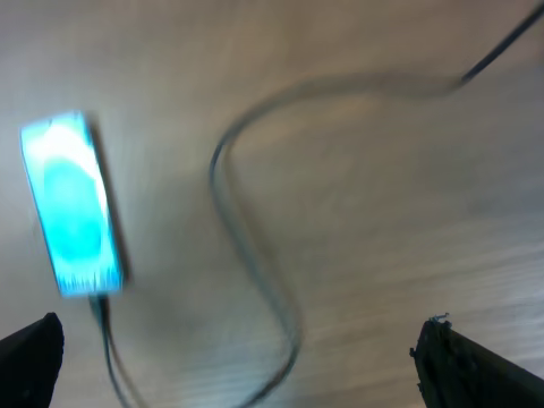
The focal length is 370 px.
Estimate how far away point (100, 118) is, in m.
0.30
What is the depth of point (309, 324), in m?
0.28
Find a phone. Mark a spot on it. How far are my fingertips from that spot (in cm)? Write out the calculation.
Where the fingertips would meet: at (239, 338), depth ≈ 9.5 cm
Phone: at (58, 143), depth ≈ 30.2 cm
Ahead = object depth - fingertip depth = 30.2 - 9.5 = 20.7 cm
Right of the fingertips ≈ -15.0 cm
Down from the fingertips ≈ -8.4 cm
Distance = √(ahead² + right² + down²) = √(20.7² + (-15.0)² + (-8.4)²) = 26.9 cm
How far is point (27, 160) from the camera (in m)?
0.31
